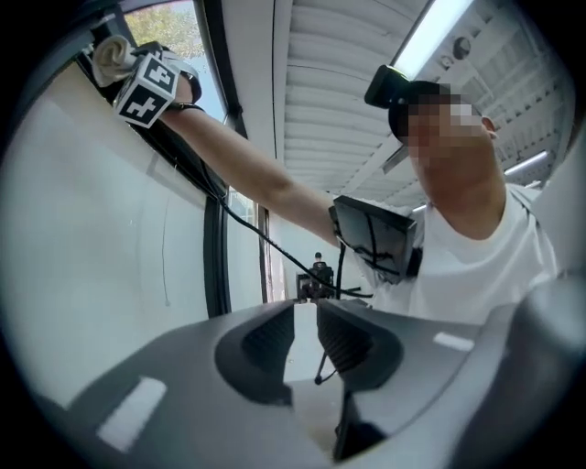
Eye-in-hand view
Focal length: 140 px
Give the depth of the surface at x=381, y=154 relative to the camera. (Unit: mm) Answer in a sentence.
The surface at x=381, y=154 sits about 1635 mm away.

In this photo, does the surface at x=201, y=245 lie less than 800 mm from the point the shot was taken from? Yes or no?
Yes

Not the pixel distance, the real one: how far is the surface at x=255, y=114 from the surface at x=197, y=236 in mm? Tell me briefly.
roughly 1123 mm

Depth-wise, the surface at x=174, y=246 or the surface at x=233, y=293: which comes first? Answer in a sentence.
The closer one is the surface at x=174, y=246.

How far is the surface at x=276, y=114 from where the picture was taken in mm? Tell me briefly.
1001 mm or so.

Along the viewing direction, how far away is the surface at x=197, y=236 in mm? Answer in a sentence.
The depth is 551 mm.

Less than 500 mm from the camera: is that where the surface at x=255, y=114 is? Yes or no?
No

